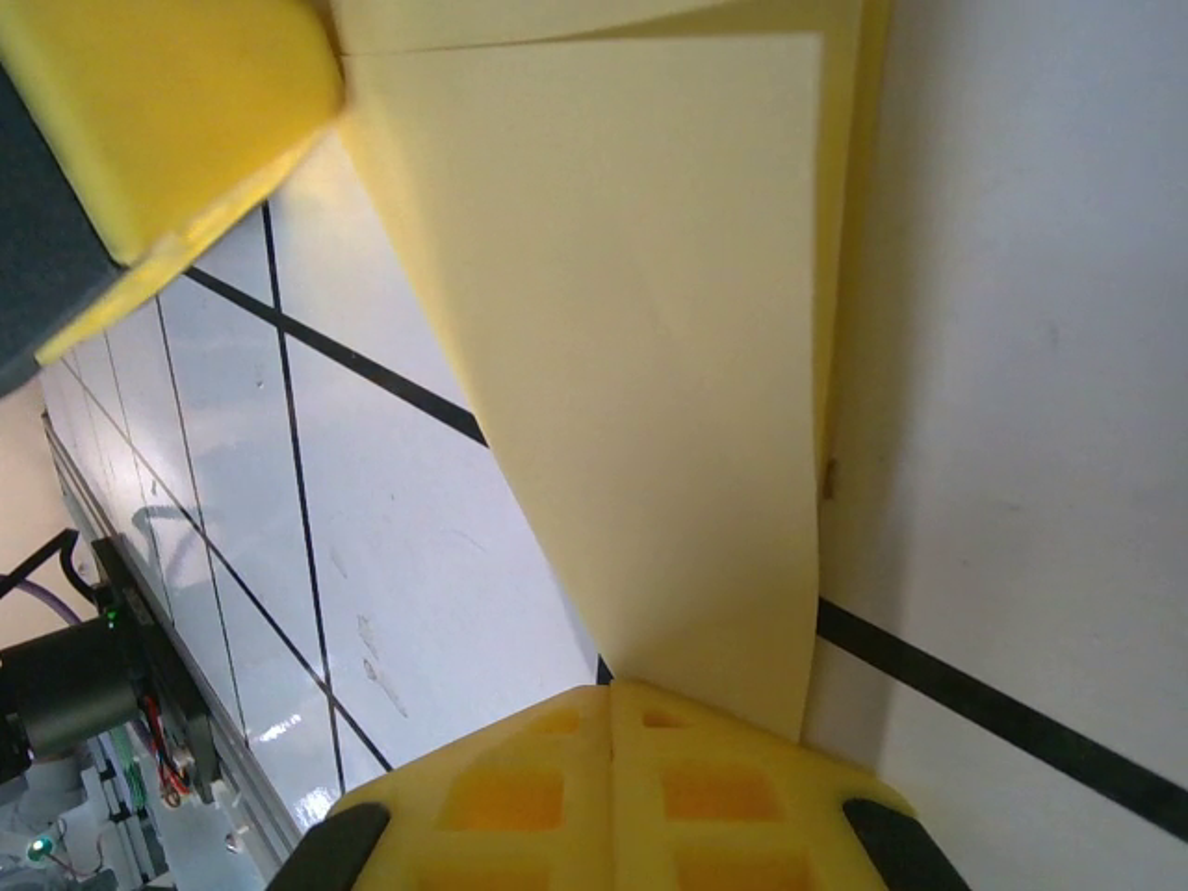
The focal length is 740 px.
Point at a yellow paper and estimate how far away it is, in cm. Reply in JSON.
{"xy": [596, 203], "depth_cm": 7.1}
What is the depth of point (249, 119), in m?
0.095
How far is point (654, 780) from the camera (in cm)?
6.8
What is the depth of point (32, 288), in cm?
9.0
